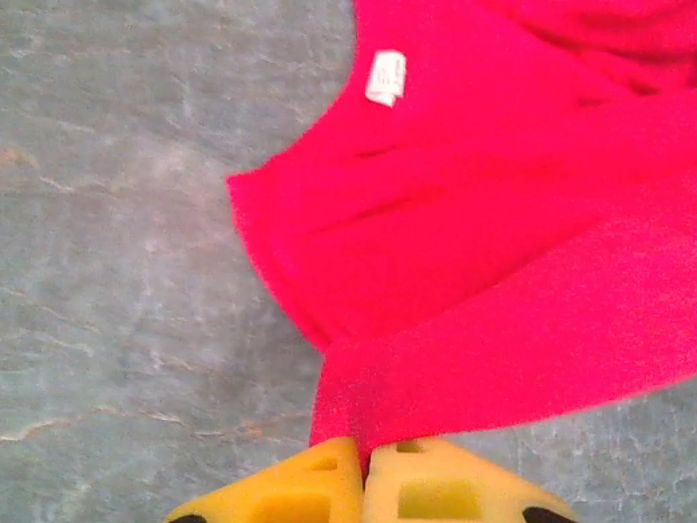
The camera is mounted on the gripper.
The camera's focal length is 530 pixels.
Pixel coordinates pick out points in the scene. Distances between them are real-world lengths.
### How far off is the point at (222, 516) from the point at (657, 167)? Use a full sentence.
As the crow flies, the point at (657, 167) to the point at (222, 516) is 30.7 cm.

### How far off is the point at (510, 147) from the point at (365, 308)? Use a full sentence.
As the crow flies, the point at (365, 308) to the point at (510, 147) is 12.1 cm.

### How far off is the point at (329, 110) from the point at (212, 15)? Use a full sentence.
As the crow flies, the point at (212, 15) to the point at (329, 110) is 8.2 cm.

